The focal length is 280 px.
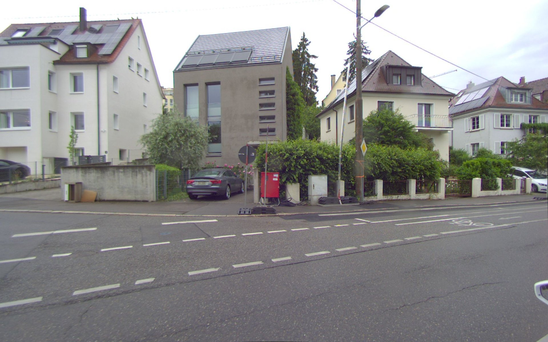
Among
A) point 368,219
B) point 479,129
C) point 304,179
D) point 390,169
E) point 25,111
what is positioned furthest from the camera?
point 479,129

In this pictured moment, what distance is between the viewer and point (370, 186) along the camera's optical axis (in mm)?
14150

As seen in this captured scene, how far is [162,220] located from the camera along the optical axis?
25.9ft

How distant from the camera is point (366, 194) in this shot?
1361 cm

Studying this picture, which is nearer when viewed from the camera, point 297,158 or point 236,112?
point 297,158

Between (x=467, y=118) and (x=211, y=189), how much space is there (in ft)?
113

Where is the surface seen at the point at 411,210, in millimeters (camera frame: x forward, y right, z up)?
(10937, 5273, -1408)

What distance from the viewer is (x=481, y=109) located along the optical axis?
3199cm

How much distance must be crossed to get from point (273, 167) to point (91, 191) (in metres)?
7.99

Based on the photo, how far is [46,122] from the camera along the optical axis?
21.6 meters

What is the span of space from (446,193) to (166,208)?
52.2 feet

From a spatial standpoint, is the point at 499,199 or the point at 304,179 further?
the point at 499,199

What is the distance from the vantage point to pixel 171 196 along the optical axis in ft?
43.0

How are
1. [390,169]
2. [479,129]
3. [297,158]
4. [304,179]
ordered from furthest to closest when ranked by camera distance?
1. [479,129]
2. [390,169]
3. [304,179]
4. [297,158]

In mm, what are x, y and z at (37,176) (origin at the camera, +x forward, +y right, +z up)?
(17048, -14481, -200)

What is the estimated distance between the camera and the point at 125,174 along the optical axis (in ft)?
39.8

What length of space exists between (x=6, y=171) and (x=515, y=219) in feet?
69.7

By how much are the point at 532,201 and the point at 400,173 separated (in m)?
7.22

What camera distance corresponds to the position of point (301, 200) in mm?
11961

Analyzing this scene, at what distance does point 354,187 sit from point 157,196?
9.05m

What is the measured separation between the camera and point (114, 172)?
1212 centimetres

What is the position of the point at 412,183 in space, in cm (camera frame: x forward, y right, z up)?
(1502, 729, -52)
